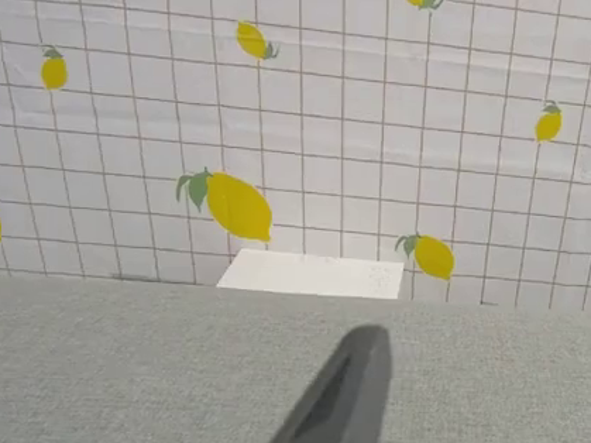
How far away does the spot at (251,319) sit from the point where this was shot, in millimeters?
around 407 mm
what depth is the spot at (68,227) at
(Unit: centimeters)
around 102.8 cm
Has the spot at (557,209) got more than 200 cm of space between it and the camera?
no
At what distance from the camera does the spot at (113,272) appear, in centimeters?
around 104.0 cm
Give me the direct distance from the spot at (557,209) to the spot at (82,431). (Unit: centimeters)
around 70.1 cm
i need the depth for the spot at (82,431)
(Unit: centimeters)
around 31.9 cm
